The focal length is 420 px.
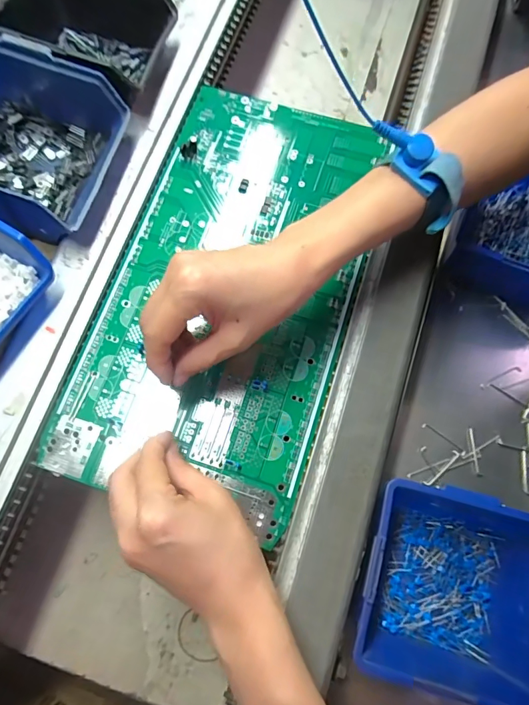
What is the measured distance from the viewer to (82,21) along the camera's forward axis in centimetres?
40.5

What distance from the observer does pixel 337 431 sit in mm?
293

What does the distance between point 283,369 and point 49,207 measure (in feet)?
0.79

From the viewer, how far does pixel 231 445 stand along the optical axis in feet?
0.97

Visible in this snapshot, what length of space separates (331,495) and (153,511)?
12.4cm

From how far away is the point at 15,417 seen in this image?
28.1 centimetres

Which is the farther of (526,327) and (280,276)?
(526,327)

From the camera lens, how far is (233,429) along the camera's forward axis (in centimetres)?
29.9

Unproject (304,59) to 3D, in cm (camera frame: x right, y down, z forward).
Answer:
(4.7, -36.8, 56.6)

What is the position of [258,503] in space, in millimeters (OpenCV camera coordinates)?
(-5, 107, 285)

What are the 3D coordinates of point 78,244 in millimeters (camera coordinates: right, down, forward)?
(-150, -84, 329)

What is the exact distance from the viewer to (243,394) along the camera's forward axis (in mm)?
310

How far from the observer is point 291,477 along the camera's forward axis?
292 millimetres

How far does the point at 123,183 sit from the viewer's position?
34.7cm

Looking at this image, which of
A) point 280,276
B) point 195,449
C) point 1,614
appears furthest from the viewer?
point 1,614

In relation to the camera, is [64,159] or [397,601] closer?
[397,601]

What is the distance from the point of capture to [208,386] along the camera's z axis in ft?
1.02

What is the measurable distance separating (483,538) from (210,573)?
22.4 centimetres

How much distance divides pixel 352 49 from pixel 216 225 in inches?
15.40

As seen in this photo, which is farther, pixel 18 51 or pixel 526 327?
pixel 526 327

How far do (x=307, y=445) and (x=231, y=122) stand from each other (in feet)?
0.97

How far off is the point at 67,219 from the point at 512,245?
374 millimetres

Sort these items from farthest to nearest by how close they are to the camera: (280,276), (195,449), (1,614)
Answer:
(1,614) → (195,449) → (280,276)
